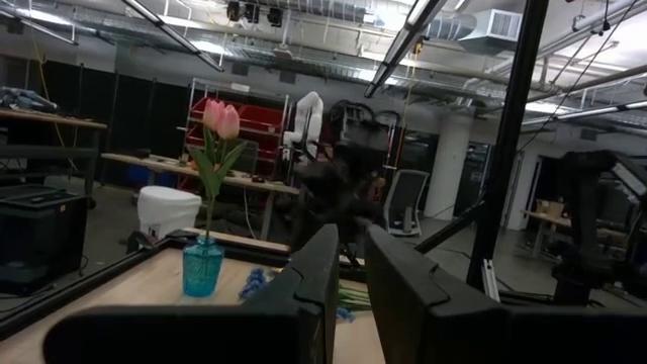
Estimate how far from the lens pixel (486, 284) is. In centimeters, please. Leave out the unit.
70.9
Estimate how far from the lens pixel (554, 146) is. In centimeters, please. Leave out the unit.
459.9
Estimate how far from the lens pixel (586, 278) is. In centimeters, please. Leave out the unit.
69.6
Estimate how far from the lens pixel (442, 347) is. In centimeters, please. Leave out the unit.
5.3
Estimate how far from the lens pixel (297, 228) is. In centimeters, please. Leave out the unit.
48.7
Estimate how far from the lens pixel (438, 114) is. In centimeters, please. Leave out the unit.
480.1
